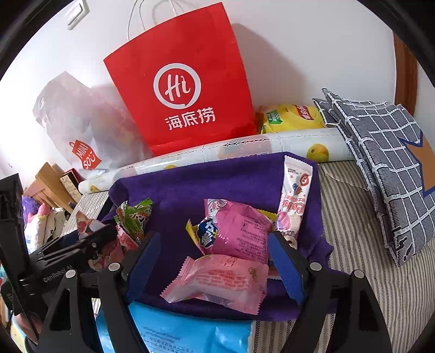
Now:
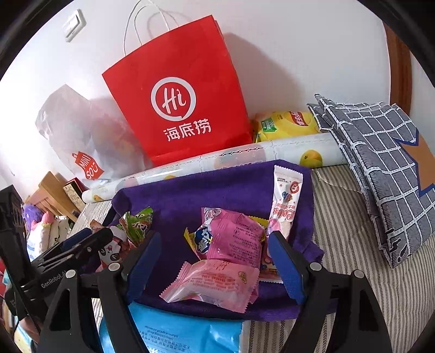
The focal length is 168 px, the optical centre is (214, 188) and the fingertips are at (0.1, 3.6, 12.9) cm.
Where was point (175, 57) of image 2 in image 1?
[180, 44]
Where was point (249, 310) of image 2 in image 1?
[260, 310]
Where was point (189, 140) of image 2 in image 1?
[192, 130]
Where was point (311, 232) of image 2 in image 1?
[321, 227]
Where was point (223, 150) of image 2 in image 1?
[227, 141]
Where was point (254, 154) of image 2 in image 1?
[259, 145]
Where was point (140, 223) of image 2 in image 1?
[138, 214]
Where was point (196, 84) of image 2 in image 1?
[201, 71]
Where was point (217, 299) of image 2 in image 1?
[225, 298]
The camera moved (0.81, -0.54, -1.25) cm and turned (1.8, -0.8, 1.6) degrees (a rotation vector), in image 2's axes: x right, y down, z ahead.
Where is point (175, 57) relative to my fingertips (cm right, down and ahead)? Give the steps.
Same point in image 1: (180, 44)
Lens distortion: too large to triangulate
Depth by eye ~ 19.2 cm
Right of the camera ~ -6.0 cm
Down from the camera ~ -20.0 cm
From the fingertips = (right, down, depth) - fingertips = (-6.0, -20.0, 19.2) - (0.1, 3.6, 12.9) = (-6.1, -23.6, 6.3) cm
Is that point where the fingertips would close? no
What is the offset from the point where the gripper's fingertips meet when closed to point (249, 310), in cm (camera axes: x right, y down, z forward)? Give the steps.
Same point in image 1: (260, 310)
Lens distortion: too large to triangulate
Depth by eye ~ 11.5 cm
Right of the camera ~ 3.1 cm
Down from the camera ~ 10.6 cm
From the fingertips = (right, down, depth) - fingertips = (3.1, 10.6, 11.5) - (0.1, 3.6, 12.9) = (3.0, 7.0, -1.4) cm
Is that point where the fingertips would close? no
